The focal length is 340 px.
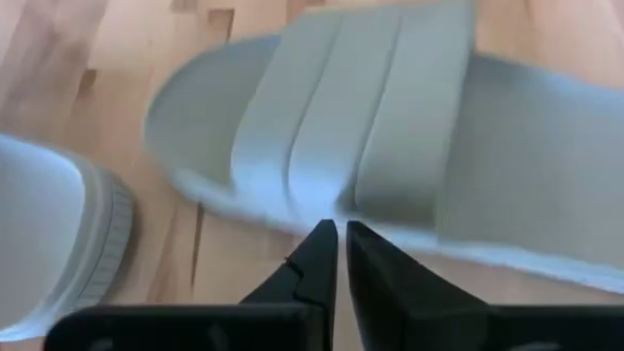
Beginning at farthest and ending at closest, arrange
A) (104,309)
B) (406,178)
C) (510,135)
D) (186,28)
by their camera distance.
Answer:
(186,28) → (510,135) → (406,178) → (104,309)

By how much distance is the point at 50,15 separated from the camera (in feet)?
0.736

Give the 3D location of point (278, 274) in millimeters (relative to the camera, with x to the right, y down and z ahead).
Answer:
(-7, 20, 69)

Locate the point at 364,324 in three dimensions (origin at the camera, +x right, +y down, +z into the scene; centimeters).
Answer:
(1.2, 3.6, 8.1)

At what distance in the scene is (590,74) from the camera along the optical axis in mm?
179

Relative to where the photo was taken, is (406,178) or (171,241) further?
(171,241)

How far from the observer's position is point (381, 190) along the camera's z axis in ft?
0.382

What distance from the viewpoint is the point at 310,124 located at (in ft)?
0.415

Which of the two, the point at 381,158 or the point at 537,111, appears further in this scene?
the point at 537,111

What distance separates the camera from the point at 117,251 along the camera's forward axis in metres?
0.144

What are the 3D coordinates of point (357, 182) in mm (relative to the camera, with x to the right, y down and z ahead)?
(16, 3, 117)

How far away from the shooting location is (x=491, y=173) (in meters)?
0.147

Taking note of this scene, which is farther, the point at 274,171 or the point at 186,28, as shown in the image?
the point at 186,28

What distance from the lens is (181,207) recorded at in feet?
0.542

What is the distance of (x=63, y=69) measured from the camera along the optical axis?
20.5cm

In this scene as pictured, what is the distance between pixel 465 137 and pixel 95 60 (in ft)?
0.705

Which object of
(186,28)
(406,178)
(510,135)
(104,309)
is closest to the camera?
(104,309)

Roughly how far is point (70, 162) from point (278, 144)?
95 mm

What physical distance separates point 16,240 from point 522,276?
0.684ft

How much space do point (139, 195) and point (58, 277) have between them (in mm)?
52

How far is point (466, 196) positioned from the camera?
0.473 ft

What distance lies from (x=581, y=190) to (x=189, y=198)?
0.177 m

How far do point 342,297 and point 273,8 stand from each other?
174 mm
